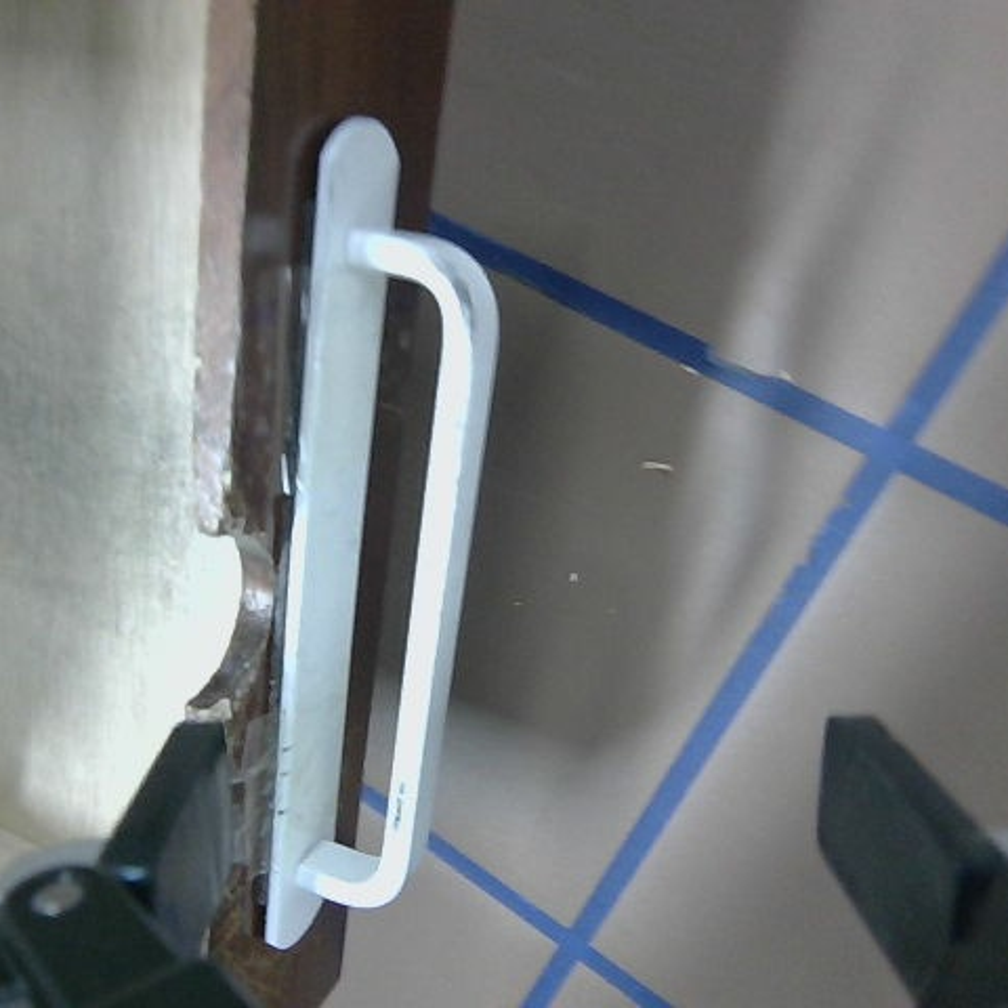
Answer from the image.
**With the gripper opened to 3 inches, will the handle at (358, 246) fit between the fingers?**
Yes

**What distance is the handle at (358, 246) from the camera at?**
It's 7.6 inches away.

